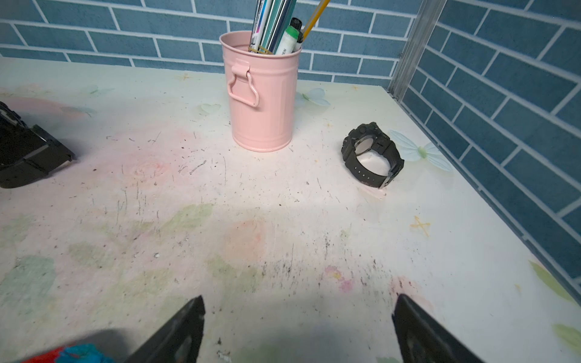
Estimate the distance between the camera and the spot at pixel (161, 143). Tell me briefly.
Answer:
28.4 cm, roughly.
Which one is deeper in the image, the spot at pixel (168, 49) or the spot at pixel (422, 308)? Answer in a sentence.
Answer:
The spot at pixel (168, 49) is the more distant one.
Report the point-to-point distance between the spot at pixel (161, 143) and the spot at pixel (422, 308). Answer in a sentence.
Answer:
I'd say 35.3 cm.
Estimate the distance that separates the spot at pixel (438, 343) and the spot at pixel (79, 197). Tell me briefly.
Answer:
Just about 31.1 cm.
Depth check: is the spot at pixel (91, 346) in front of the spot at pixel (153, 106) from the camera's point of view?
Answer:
Yes.
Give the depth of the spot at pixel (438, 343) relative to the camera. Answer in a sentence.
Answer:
That's 6.5 cm.
